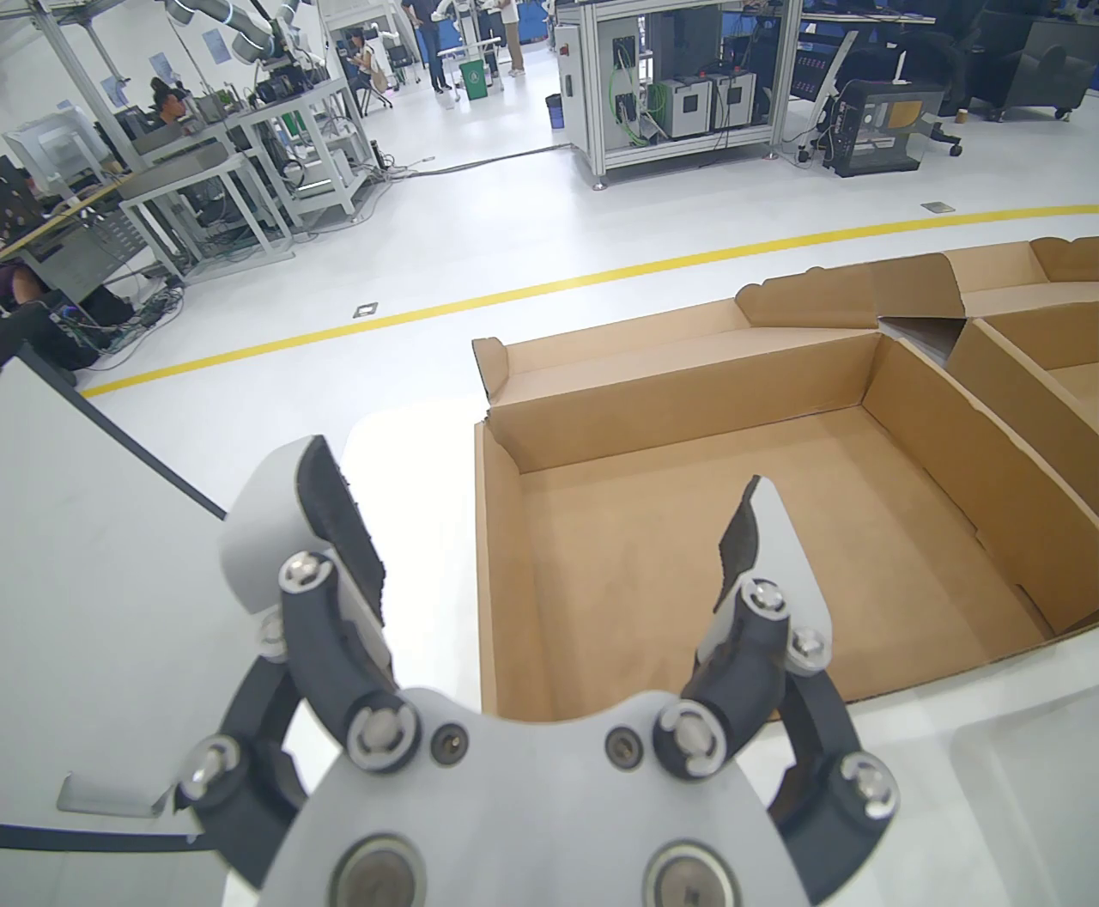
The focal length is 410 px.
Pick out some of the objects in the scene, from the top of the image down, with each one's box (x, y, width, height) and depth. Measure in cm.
gray metal workbench: [556, 0, 246, 189]; 203.8 cm
green trash bin: [459, 59, 29, 41]; 500.8 cm
black computer case: [820, 80, 123, 97]; 211.7 cm
open cardboard box: [474, 300, 625, 421]; 33.9 cm

